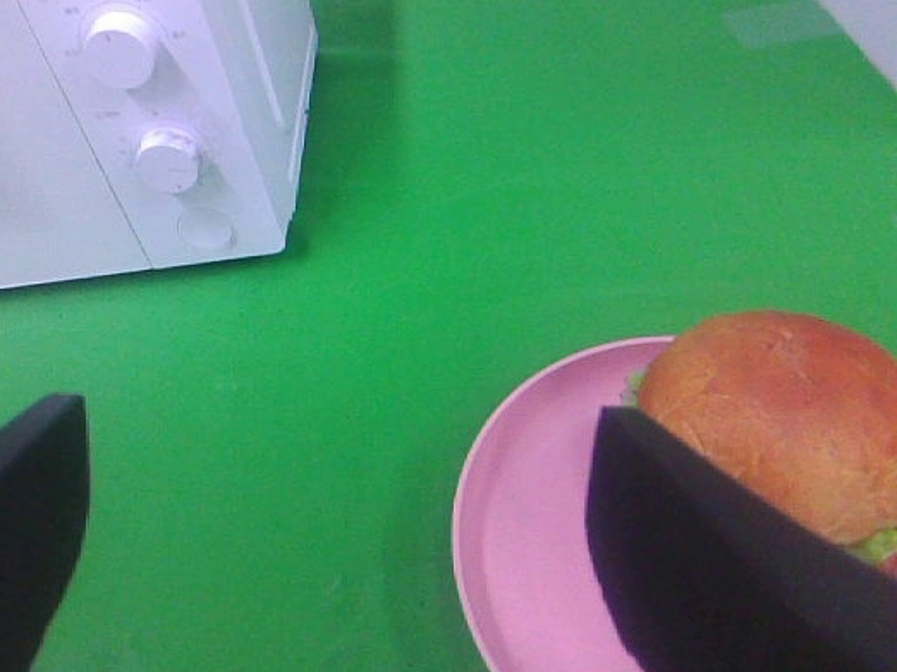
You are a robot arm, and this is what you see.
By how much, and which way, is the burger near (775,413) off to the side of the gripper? 15.4 centimetres right or so.
